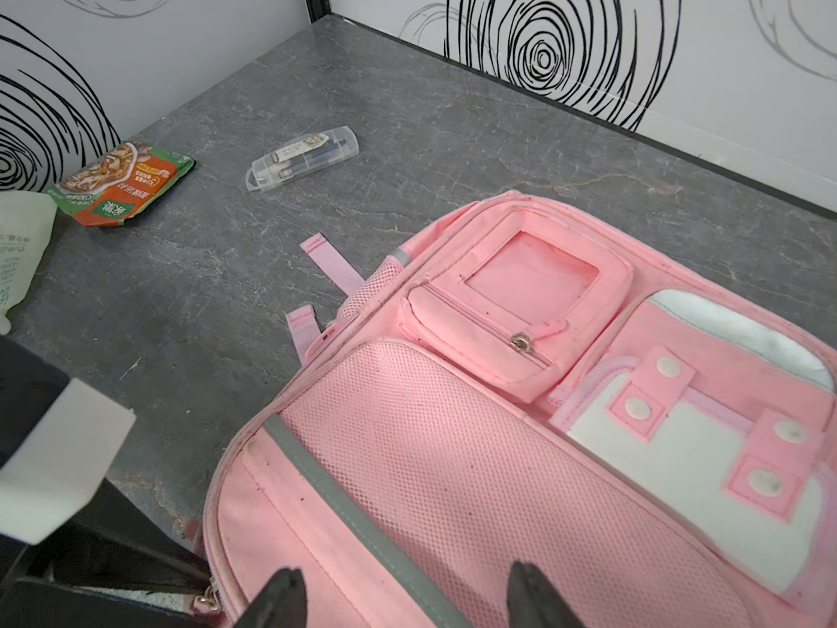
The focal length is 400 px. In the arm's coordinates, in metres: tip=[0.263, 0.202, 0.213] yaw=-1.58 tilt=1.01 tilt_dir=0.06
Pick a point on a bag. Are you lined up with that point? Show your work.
Bag: pixel (543, 402)
Spot straight below the gripper: (420, 595)
Error right in the image ≈ 0.071 m
Error up in the image ≈ 0.092 m
Image right, in the arm's axes = (cos(yaw), sin(yaw)) = (cos(-1.58), sin(-1.58)) = (-0.009, -1.000)
Image up, in the arm's axes = (-sin(yaw), cos(yaw)) = (1.000, -0.009)
Move = error right * image right + error up * image up = 0.071 * (-0.009, -1.000) + 0.092 * (1.000, -0.009) = (0.091, -0.072) m
New position = tip + move = (0.263, 0.202) + (0.091, -0.072) = (0.354, 0.130) m
Distance to move = sqrt(0.091^2 + (-0.072)^2) = 0.116 m
Lined up (within 0.02 m)? 0.116 >= 0.02, so no
